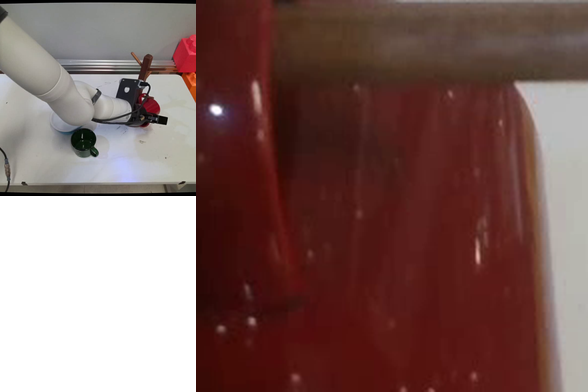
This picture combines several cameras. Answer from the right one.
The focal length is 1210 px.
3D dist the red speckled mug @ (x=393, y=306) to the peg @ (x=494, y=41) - 41mm
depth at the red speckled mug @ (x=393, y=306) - 164mm
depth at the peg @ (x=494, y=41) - 144mm
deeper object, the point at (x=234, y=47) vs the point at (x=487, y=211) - The point at (x=487, y=211)
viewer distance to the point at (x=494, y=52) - 144mm
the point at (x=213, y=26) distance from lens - 143mm
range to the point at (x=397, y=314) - 163mm
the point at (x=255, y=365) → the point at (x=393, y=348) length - 19mm
